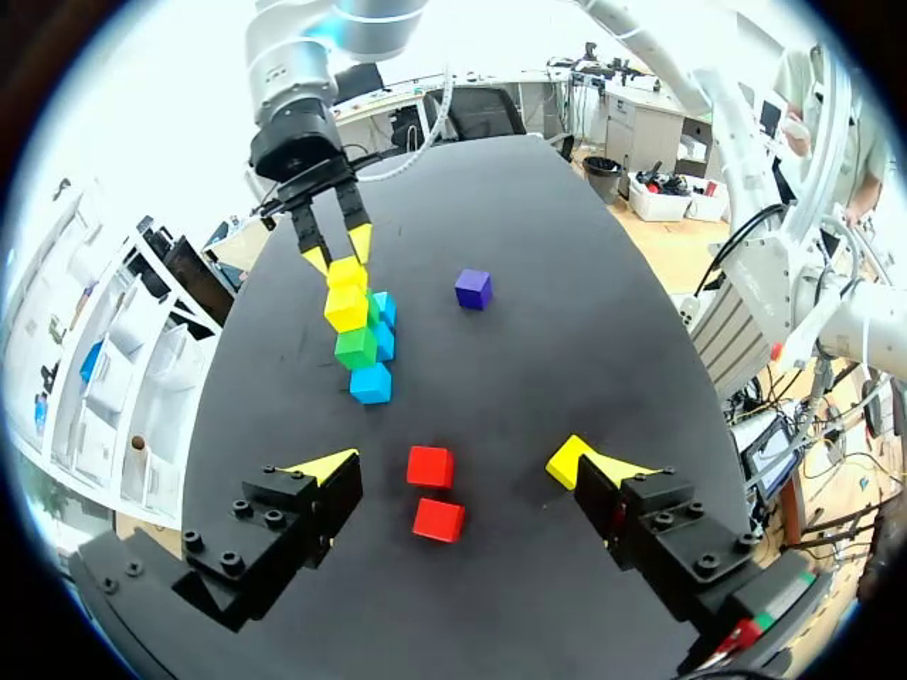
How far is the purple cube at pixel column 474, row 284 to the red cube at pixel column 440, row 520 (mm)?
about 231 mm
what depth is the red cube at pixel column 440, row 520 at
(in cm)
about 19.2 cm
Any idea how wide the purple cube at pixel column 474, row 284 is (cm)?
about 3.8 cm
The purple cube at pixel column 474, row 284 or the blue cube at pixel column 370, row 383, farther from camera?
the purple cube
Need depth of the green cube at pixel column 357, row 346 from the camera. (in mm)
about 252 mm
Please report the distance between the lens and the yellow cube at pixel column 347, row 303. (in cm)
about 24.3 cm
